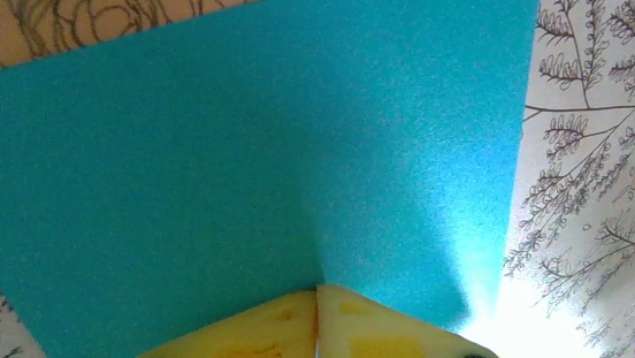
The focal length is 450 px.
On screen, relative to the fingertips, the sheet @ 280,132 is higher.
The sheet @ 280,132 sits 0.044 m from the gripper's fingertips.
